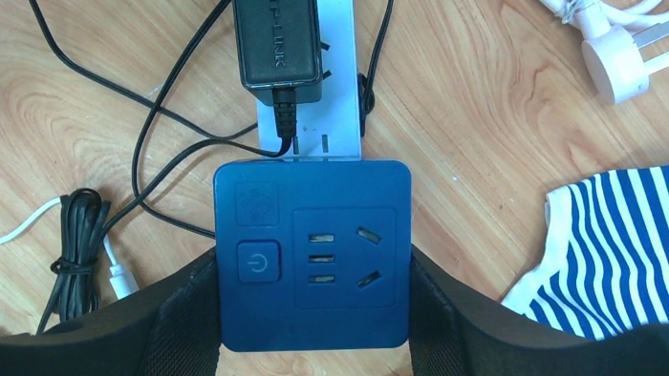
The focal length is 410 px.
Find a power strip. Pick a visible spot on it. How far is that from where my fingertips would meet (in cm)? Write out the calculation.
Where the fingertips would meet: at (317, 252), depth ~ 14.9 cm
Power strip: at (312, 217), depth ~ 11.9 cm
Ahead = object depth - fingertip depth = 11.9 - 14.9 = -3.0 cm
Right of the fingertips ~ 0.0 cm
Down from the fingertips ~ -1.4 cm
Total distance = sqrt(ahead**2 + right**2 + down**2) = sqrt((-3.0)**2 + 0.0**2 + (-1.4)**2) = 3.3 cm
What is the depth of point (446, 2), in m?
0.211
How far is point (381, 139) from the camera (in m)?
0.213
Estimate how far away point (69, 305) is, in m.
0.186
